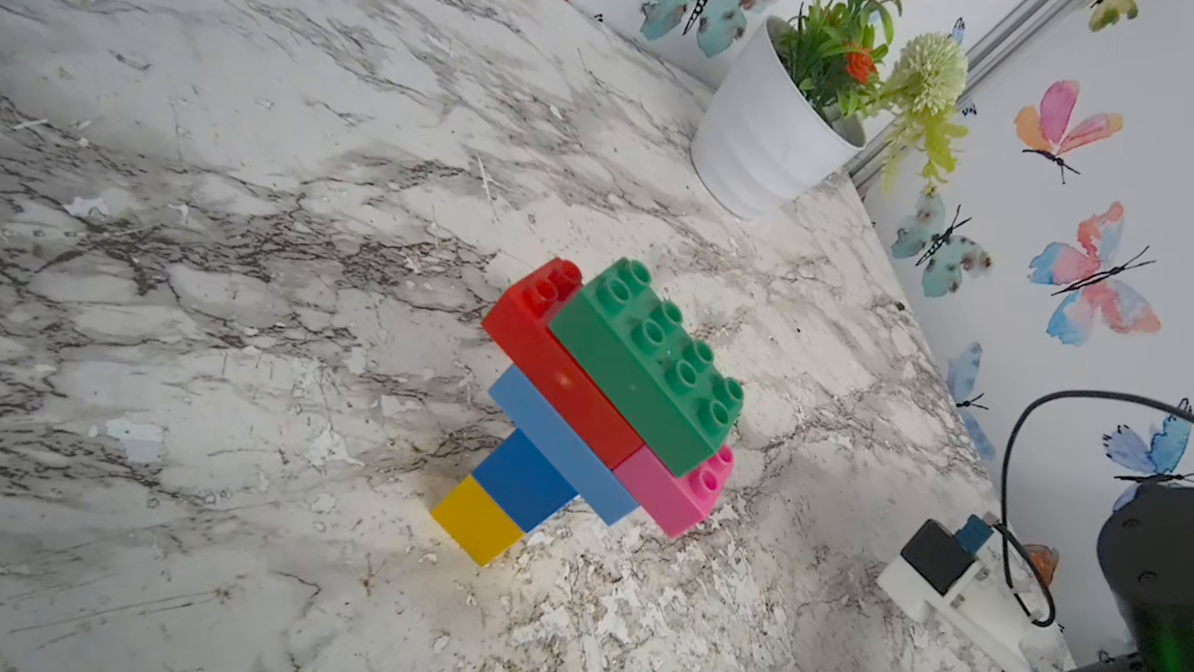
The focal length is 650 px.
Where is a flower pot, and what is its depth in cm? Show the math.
Location: (766, 146)
Opposite edges: (697, 170), (801, 94)
Apparent size = √((801 - 697)² + (170 - 94)²) = 129 px
Actual size ≈ 10.6 cm
Depth = focal length · actual size / apparent size = 650 · 10.6 / 129 = 53.4 cm
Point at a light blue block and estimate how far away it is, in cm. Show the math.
Location: (541, 424)
Opposite edges: (500, 377), (625, 516)
Apparent size = √((625 - 500)² + (516 - 377)²) = 187 px
Actual size ≈ 6.3 cm
Depth = focal length · actual size / apparent size = 650 · 6.3 / 187 = 21.9 cm
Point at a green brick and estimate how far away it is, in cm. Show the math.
Location: (619, 327)
Opposite edges: (586, 285), (721, 444)
Apparent size = √((721 - 586)² + (444 - 285)²) = 209 px
Actual size ≈ 6.3 cm
Depth = focal length · actual size / apparent size = 650 · 6.3 / 209 = 19.6 cm
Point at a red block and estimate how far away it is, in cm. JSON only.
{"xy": [535, 298], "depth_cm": 20.6}
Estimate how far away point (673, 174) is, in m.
0.548
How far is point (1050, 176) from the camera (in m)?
0.795
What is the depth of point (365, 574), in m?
0.250
